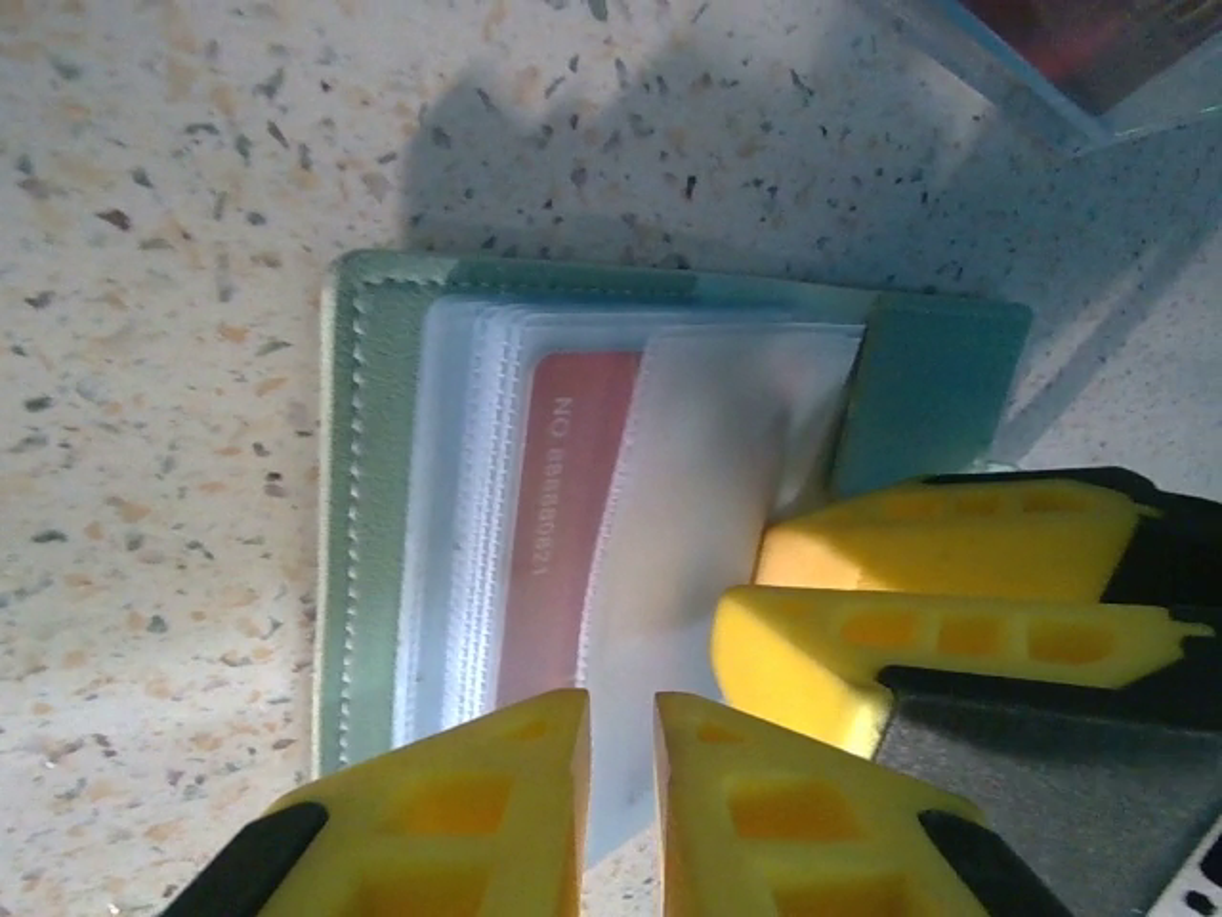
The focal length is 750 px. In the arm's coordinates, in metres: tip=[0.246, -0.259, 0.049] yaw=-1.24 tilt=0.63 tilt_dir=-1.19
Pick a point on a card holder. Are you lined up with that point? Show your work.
Card holder: at (359, 497)
Where the gripper would land if lowered straight down: (525, 629)
Offset right in the image ≈ -0.020 m
Offset up in the image ≈ 0.026 m
Image right, in the arm's axes = (cos(yaw), sin(yaw)) = (cos(-1.24), sin(-1.24)) = (0.325, -0.946)
Image up, in the arm's axes = (-sin(yaw), cos(yaw)) = (0.946, 0.325)
Move = offset right × image right + offset up × image up = -0.020 × (0.325, -0.946) + 0.026 × (0.946, 0.325) = (0.018, 0.027) m
Goal = tip + move = (0.246, -0.259) + (0.018, 0.027) = (0.264, -0.232) m
Distance to move = √(0.018² + 0.027²) = 0.032 m
Lined up (within 0.02 m)? 0.032 ≥ 0.02, so no
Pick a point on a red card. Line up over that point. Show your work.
Red card: at (556, 518)
Where the gripper would land if lowered straight down: (525, 629)
Offset right in the image ≈ 0.006 m
Offset up in the image ≈ 0.017 m
Image right, in the arm's axes = (cos(yaw), sin(yaw)) = (cos(-1.24), sin(-1.24)) = (0.325, -0.946)
Image up, in the arm's axes = (-sin(yaw), cos(yaw)) = (0.946, 0.325)
Move = offset right × image right + offset up × image up = 0.006 × (0.325, -0.946) + 0.017 × (0.946, 0.325) = (0.018, 0.000) m
Goal = tip + move = (0.246, -0.259) + (0.018, 0.000) = (0.264, -0.259) m
Distance to move = √(0.018² + 0.000²) = 0.018 m
Lined up before the move (within 0.02 m)? 0.018 < 0.02, so yes
